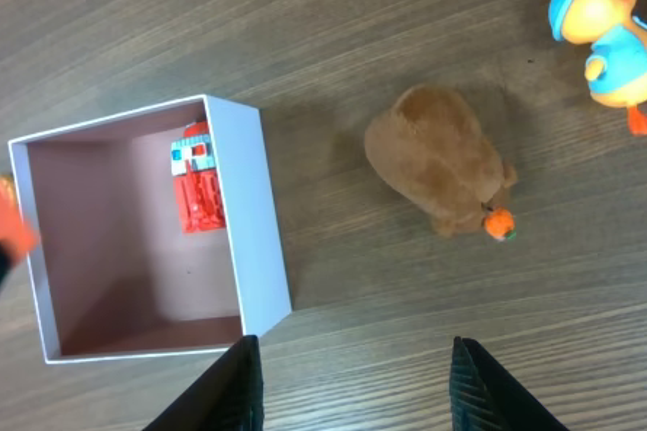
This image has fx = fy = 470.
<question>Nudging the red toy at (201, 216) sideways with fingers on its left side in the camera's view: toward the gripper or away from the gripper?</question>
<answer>toward the gripper</answer>
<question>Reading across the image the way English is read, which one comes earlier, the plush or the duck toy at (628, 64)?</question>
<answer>the plush</answer>
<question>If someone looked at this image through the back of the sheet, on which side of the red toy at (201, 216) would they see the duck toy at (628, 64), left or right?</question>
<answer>left</answer>
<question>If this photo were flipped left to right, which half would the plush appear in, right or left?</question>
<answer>left</answer>
